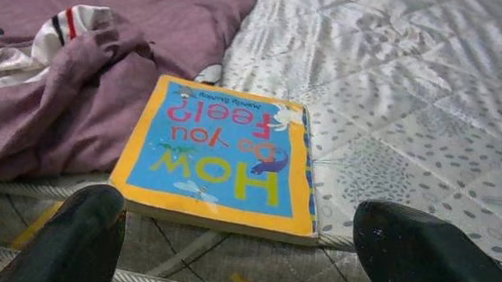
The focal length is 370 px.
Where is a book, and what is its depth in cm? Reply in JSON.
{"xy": [216, 158], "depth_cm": 32.3}
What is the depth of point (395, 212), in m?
0.085
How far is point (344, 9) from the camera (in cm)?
61.7
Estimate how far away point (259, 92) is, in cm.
43.8
